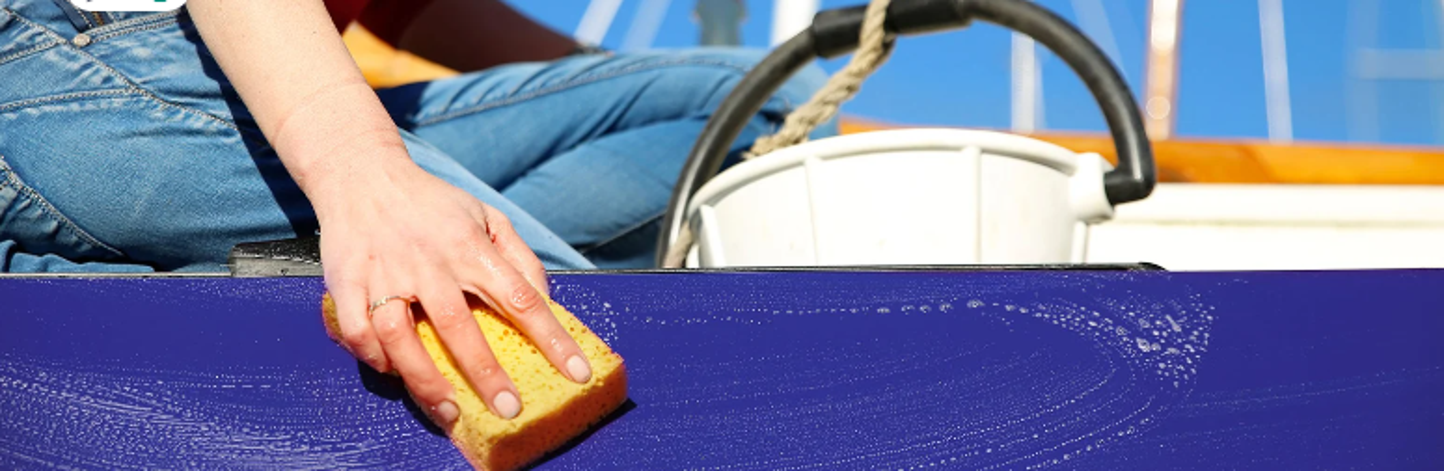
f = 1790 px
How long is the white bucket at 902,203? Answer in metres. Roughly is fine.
approx. 0.3 m

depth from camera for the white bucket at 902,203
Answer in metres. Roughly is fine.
approx. 1.2 m

